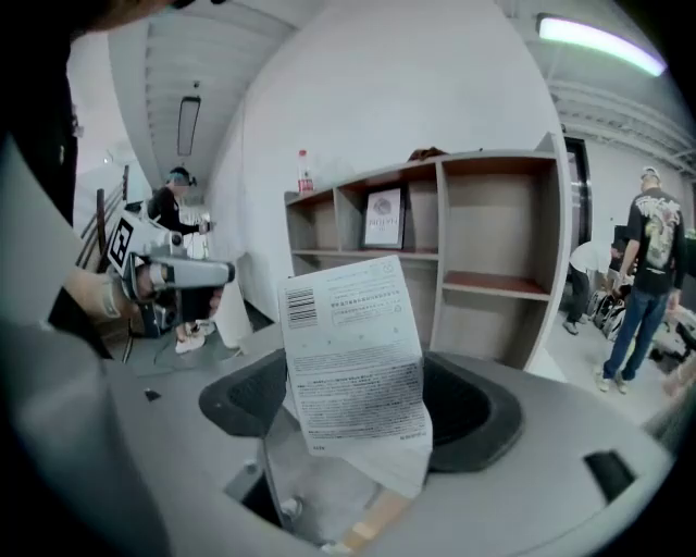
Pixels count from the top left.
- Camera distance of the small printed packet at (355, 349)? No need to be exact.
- Approx. 4 inches.
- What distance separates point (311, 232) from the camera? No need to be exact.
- Approx. 31 inches.
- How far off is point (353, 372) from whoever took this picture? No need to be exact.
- Approx. 3 inches.
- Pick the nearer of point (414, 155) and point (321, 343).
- Point (321, 343).
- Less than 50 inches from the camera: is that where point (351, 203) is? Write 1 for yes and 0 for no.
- 1
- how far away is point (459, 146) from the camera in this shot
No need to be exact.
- Approx. 13 inches.
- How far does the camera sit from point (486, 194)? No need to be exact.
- Approx. 13 inches.
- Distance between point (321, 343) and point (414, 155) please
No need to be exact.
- Approx. 16 inches.
